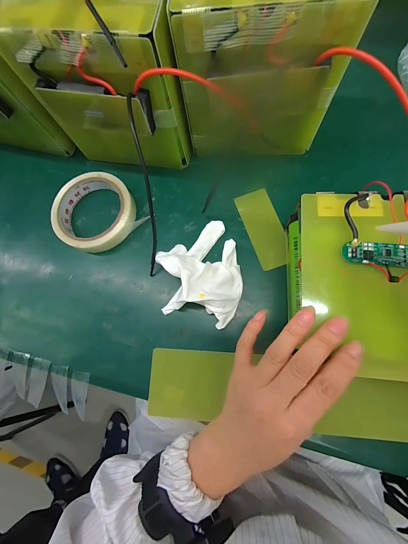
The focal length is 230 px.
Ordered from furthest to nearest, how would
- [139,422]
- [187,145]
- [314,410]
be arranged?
1. [139,422]
2. [187,145]
3. [314,410]

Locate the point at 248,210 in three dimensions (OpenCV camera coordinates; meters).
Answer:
(0.054, -0.075, 0.277)

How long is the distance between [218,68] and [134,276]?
21.7cm

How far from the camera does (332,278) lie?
0.179 metres

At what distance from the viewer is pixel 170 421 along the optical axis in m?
0.384

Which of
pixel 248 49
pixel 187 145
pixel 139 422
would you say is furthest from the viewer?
pixel 139 422

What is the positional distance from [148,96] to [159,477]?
1.118 feet

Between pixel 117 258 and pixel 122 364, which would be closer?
pixel 122 364

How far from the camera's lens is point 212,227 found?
0.272 m

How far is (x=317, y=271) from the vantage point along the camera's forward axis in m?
0.182

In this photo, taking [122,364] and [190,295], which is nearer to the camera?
[190,295]

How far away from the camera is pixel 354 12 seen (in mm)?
153

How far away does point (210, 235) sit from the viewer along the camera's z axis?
0.269 meters

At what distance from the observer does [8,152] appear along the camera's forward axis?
315 millimetres

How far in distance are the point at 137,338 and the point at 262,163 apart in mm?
262

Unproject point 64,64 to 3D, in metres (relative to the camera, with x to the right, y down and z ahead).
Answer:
(-0.115, -0.171, 0.188)

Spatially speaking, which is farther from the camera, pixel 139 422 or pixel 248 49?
pixel 139 422

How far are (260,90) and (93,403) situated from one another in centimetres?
116.1

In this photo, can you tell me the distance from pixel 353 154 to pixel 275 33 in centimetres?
17.1

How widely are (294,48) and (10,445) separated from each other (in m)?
1.375

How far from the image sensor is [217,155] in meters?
0.287

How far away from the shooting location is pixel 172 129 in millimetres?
240

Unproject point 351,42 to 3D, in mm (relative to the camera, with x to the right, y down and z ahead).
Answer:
(109, -170, 168)
